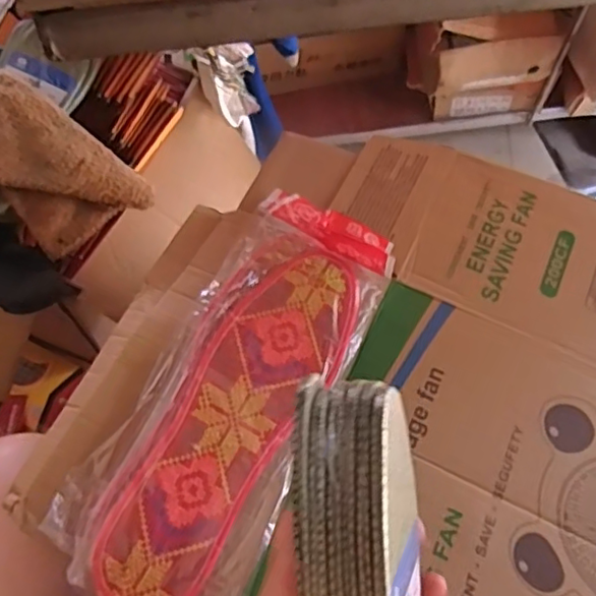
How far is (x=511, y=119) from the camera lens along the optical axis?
1.03 metres

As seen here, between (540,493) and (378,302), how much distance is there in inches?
6.38

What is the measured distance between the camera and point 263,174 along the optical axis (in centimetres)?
52.3

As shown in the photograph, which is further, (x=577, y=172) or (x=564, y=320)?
(x=577, y=172)

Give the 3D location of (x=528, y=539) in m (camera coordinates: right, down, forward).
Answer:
(0.144, 0.150, 0.409)

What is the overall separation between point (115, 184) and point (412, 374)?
0.38 m

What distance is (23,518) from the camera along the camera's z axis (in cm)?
37.7

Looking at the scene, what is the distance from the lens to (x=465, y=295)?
480 millimetres

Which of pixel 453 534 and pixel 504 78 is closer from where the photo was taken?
pixel 453 534

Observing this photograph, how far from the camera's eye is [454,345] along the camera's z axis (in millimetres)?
464

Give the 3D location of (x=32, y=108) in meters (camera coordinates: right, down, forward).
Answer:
(-0.268, -0.191, 0.603)

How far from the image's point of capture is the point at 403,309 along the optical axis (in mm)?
475

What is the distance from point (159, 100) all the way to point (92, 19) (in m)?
0.51

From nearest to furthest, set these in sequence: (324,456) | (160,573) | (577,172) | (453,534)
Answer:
(324,456), (160,573), (453,534), (577,172)

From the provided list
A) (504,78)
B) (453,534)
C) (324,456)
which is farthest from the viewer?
(504,78)

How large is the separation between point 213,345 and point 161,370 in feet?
0.13

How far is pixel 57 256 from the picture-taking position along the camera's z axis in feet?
2.10

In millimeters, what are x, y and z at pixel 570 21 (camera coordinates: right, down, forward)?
(368, -375, 822)

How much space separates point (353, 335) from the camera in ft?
1.46

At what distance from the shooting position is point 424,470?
0.42m

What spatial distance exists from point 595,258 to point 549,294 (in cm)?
5.2

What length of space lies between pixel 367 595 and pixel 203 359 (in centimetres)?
19.9

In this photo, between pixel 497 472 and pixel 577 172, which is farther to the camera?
pixel 577 172
